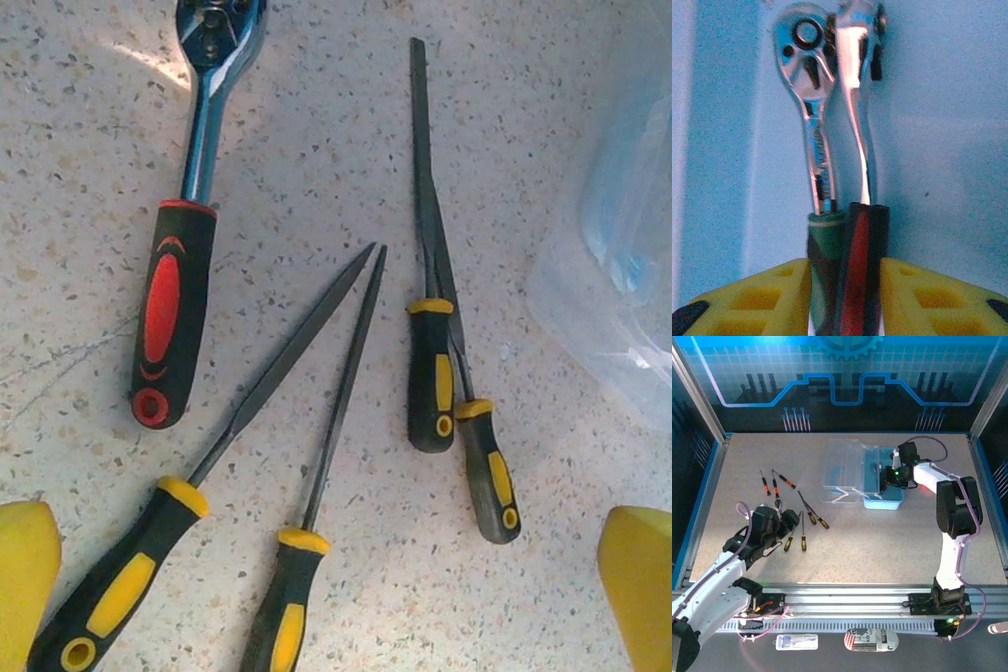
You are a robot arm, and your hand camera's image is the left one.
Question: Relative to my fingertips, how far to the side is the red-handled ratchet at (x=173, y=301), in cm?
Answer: 4.5 centimetres left

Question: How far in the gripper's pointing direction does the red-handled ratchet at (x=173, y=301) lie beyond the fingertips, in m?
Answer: about 0.075 metres

